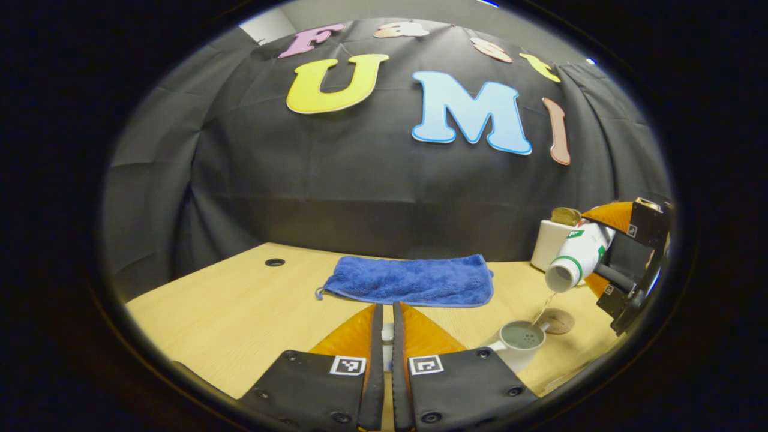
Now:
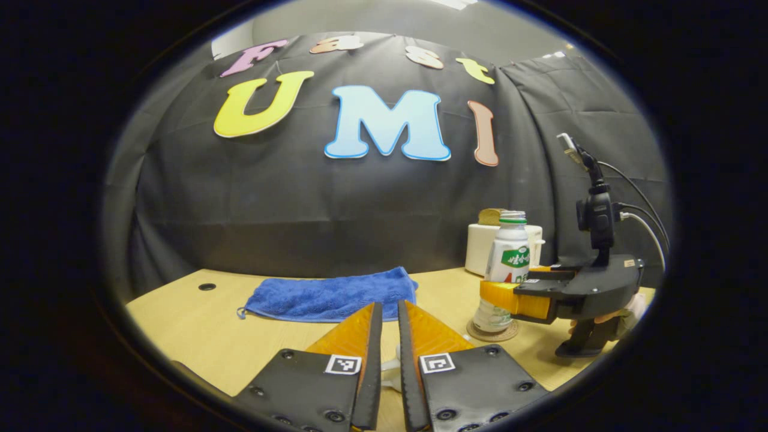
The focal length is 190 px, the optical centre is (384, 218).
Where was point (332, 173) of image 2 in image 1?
[420, 156]
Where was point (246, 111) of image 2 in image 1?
[322, 89]
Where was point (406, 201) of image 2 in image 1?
[489, 191]
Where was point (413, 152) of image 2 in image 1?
[497, 143]
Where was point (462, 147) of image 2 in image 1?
[541, 143]
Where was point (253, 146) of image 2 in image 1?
[333, 124]
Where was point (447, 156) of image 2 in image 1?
[529, 150]
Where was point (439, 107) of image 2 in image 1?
[518, 101]
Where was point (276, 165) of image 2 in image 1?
[361, 144]
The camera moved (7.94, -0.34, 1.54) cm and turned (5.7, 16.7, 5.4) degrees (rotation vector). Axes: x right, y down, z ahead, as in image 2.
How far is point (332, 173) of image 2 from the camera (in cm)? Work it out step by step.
In image 1: (420, 156)
Lens distortion: too large to triangulate
Depth by eye ≈ 50.3 cm
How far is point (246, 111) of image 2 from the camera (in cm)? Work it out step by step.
In image 1: (322, 89)
Lens distortion: too large to triangulate
Depth by eye ≈ 39.0 cm
